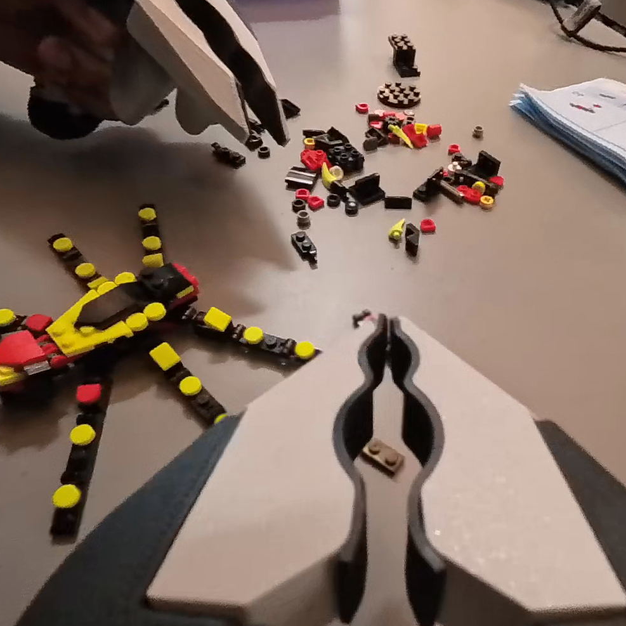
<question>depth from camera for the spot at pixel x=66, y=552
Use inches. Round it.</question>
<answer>Approx. 7 in</answer>
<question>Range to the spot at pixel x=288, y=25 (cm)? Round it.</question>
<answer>Approx. 47 cm</answer>
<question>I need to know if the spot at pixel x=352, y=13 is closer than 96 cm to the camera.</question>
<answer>Yes</answer>
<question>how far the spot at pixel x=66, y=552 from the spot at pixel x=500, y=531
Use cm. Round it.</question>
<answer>Approx. 17 cm</answer>
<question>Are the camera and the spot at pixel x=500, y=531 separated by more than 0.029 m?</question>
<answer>Yes</answer>
